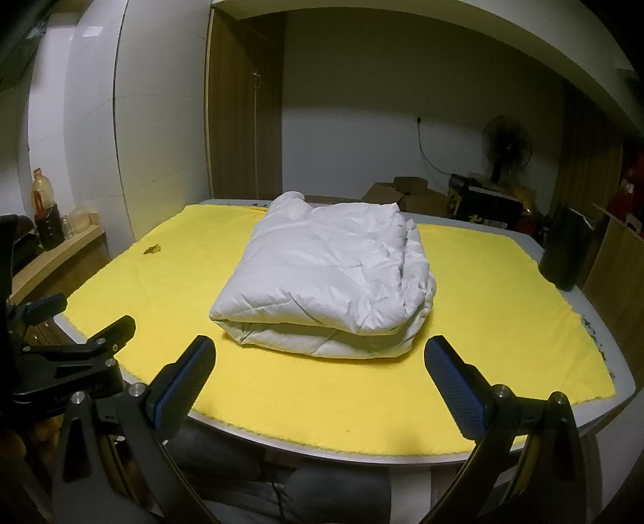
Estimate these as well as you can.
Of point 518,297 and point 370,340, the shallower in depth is point 370,340.
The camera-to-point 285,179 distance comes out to 2.093 m.
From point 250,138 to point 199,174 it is 0.579 m.
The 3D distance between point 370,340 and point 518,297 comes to 0.430 m.
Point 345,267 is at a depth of 0.332 m.
